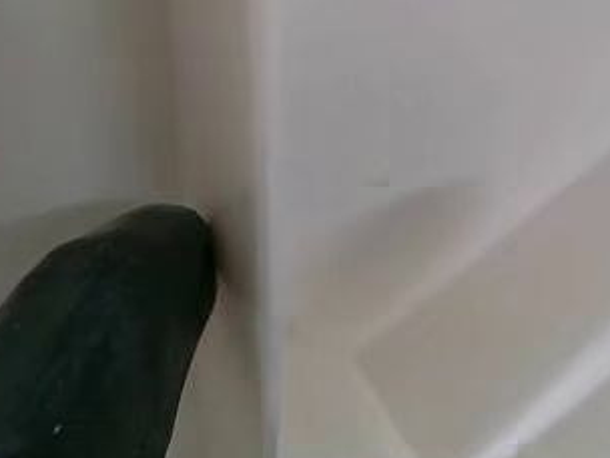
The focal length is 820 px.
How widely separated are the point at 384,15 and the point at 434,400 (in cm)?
6.0

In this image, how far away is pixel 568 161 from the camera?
0.137m

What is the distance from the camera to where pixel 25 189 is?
0.096 m

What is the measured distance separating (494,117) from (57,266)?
0.070 metres

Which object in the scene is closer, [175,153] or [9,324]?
[9,324]

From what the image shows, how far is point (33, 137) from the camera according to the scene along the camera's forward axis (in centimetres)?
9.2

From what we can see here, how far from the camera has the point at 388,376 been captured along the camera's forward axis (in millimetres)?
126

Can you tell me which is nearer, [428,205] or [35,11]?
[35,11]

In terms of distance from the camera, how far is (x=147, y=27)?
0.089m

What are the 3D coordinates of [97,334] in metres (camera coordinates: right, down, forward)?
(-0.017, 0.009, 0.071)

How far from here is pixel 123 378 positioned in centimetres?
7.4

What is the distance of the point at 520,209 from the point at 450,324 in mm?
23

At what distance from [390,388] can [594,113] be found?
0.192ft

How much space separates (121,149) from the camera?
97mm

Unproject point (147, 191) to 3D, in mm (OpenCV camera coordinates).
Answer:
(-19, -5, 100)

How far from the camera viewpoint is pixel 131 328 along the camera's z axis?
0.249 feet

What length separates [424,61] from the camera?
104 mm

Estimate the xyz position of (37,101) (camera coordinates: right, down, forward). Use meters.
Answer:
(-0.029, -0.014, 0.090)

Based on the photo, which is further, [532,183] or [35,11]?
[532,183]

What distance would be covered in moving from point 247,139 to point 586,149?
0.072 metres

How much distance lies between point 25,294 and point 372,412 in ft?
0.205
